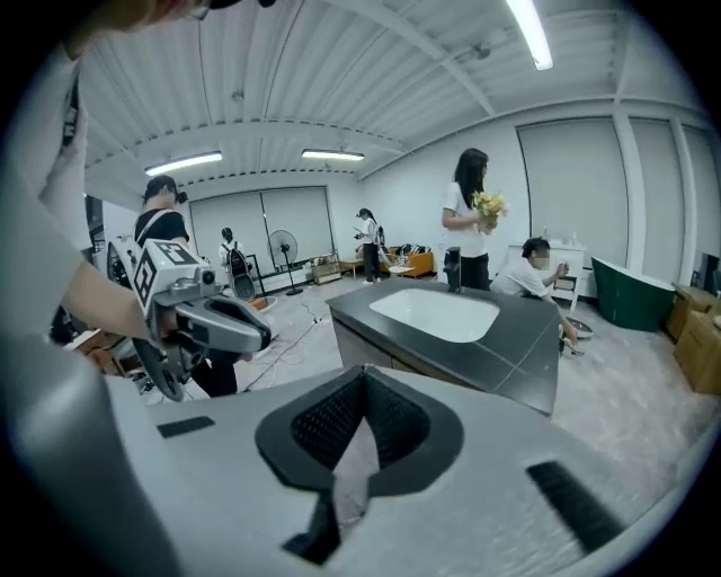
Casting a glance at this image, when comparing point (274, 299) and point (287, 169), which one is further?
point (287, 169)

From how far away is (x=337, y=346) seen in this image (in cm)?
171.8

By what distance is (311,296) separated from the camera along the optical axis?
3.465 metres

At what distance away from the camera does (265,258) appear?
4.081 m

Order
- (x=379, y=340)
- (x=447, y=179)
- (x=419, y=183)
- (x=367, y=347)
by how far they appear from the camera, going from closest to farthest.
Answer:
(x=379, y=340) → (x=367, y=347) → (x=447, y=179) → (x=419, y=183)

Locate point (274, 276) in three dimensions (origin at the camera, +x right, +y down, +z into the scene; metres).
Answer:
(-2.276, -0.182, 4.182)

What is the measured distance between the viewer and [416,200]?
3442 mm

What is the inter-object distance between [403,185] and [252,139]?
3.178m

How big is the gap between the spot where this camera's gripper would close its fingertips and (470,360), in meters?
0.341

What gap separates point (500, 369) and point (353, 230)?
5044 mm

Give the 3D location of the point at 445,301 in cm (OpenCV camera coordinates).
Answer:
(33.1, 7.0, 63.0)

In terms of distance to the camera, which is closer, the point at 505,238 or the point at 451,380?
the point at 451,380

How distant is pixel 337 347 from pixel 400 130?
3.734 metres

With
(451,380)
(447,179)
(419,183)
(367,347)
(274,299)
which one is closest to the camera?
(451,380)

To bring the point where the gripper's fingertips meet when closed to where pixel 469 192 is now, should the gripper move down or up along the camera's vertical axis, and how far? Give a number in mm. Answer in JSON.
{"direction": "up", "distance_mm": 682}

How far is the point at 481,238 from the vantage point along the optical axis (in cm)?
110.4

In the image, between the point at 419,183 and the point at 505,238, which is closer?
the point at 505,238

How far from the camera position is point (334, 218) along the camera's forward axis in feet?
15.221

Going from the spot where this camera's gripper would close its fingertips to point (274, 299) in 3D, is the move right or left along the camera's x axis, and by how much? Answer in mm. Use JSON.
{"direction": "left", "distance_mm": 1110}

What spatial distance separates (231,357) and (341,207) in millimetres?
5084

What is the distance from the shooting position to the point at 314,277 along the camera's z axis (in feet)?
14.585

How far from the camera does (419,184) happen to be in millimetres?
3246

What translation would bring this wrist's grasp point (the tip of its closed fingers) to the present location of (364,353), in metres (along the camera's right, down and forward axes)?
(0.019, 0.212, 0.514)

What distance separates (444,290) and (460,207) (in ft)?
2.389

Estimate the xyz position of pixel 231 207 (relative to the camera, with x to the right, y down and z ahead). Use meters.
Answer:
(-3.218, -1.878, 3.431)

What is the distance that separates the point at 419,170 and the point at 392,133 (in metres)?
0.951

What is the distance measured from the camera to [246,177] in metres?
3.291
